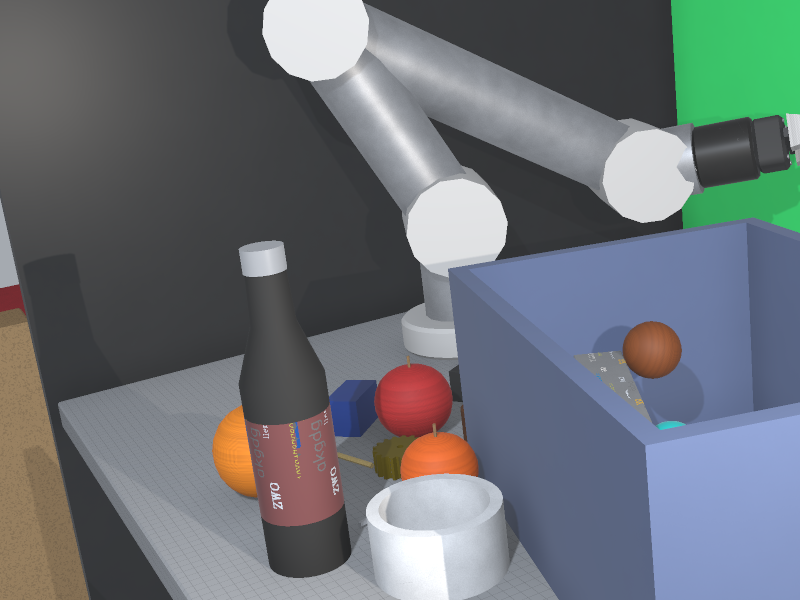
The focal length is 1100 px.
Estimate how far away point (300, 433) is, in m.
0.737
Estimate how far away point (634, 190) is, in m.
1.232
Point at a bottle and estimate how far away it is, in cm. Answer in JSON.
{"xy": [289, 426], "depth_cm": 73.4}
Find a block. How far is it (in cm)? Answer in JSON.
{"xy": [353, 407], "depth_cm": 99.0}
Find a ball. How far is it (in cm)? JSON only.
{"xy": [652, 349], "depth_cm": 79.5}
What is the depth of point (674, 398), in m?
0.914
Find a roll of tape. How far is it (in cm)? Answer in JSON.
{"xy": [441, 552], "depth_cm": 70.1}
